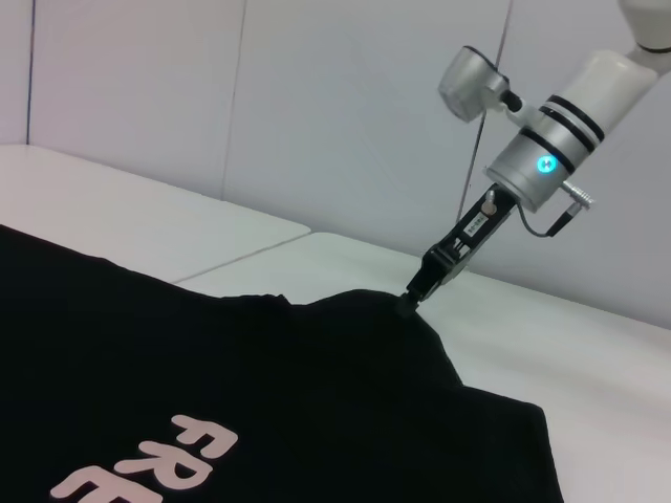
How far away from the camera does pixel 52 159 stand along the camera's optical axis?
1.02 meters

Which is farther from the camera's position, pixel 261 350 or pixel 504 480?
pixel 261 350

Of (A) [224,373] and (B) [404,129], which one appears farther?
(B) [404,129]

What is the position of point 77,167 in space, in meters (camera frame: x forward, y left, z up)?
(1.000, 0.390, 0.137)

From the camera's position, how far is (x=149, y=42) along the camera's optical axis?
37.74 inches

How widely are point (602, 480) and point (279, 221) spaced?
0.58 meters

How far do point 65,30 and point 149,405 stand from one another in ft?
2.61

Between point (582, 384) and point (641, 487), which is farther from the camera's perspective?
point (582, 384)

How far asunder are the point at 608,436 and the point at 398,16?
56.2 centimetres

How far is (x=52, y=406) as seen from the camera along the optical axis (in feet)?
1.32

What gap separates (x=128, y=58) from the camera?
97.8 cm

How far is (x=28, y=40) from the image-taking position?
40.27 inches

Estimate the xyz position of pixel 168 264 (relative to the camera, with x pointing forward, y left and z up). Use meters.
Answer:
(0.672, 0.168, -0.010)

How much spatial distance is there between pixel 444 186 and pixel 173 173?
0.43 m

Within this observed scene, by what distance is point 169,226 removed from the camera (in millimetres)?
799

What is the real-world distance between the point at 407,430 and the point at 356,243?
18.54 inches

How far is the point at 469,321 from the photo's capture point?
676 mm

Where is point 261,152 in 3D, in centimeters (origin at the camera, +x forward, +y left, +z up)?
(93.4, 9.8, 15.0)

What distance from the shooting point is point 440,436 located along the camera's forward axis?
43.3 cm

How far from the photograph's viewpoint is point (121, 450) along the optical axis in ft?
1.22

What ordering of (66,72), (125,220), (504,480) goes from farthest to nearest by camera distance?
(66,72) > (125,220) > (504,480)

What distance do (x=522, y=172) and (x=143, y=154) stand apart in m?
0.69

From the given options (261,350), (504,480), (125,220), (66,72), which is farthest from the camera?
(66,72)
